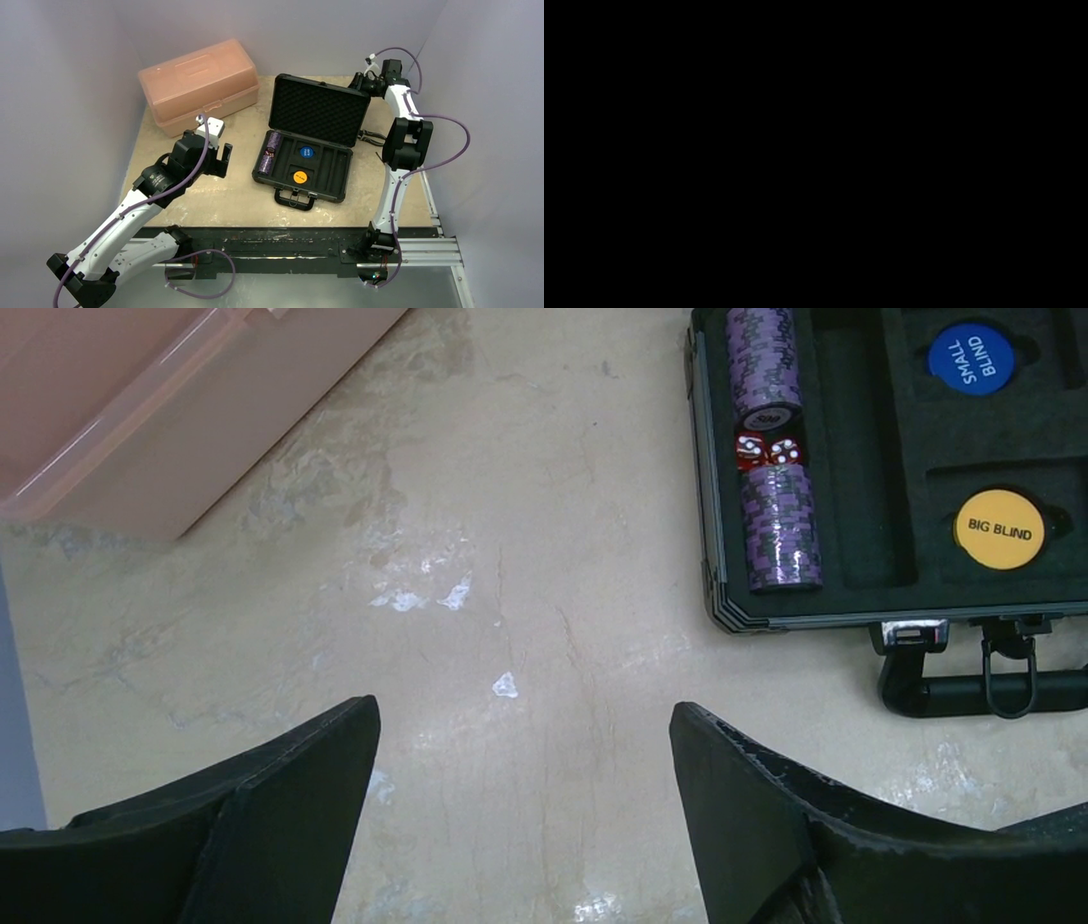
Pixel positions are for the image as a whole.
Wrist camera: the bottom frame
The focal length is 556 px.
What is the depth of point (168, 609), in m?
0.398
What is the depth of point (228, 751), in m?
0.381
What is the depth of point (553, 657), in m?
0.370
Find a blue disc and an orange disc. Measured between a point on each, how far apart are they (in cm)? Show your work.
Blue disc: at (972, 356), depth ≈ 33.5 cm
Orange disc: at (1000, 530), depth ≈ 32.0 cm
Difference in the image plane ≈ 10.9 cm
Depth difference = 33.5 − 32.0 = 1.5 cm
Distance = √(difference in the image plane² + depth difference²) = √(10.9² + 1.5²) = 11.0 cm
